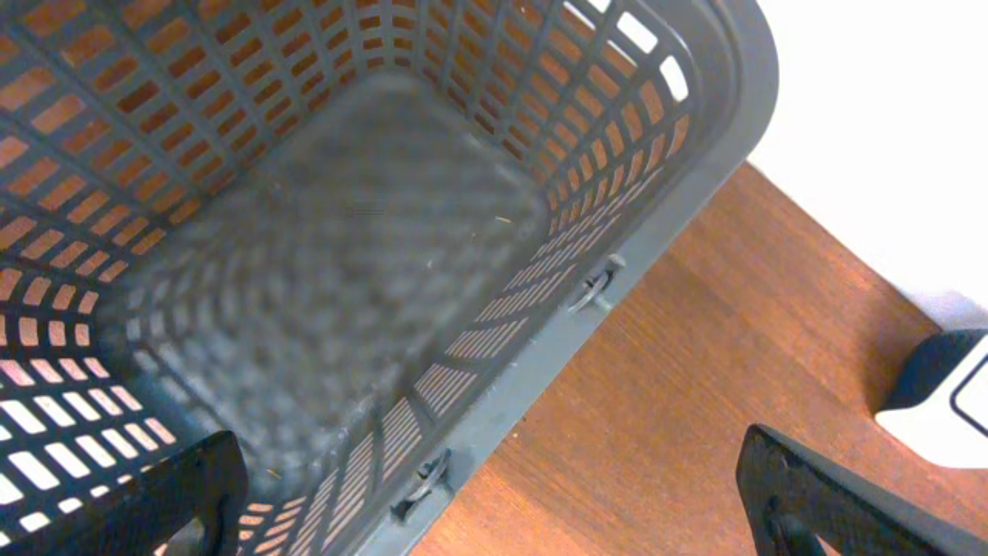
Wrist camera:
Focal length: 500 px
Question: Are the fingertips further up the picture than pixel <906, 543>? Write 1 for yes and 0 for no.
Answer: 1

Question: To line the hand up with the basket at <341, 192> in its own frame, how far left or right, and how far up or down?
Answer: left 14.2 cm, down 5.7 cm

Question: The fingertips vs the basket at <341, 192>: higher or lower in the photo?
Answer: lower

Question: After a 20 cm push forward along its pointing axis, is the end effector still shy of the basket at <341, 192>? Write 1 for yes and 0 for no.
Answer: 1

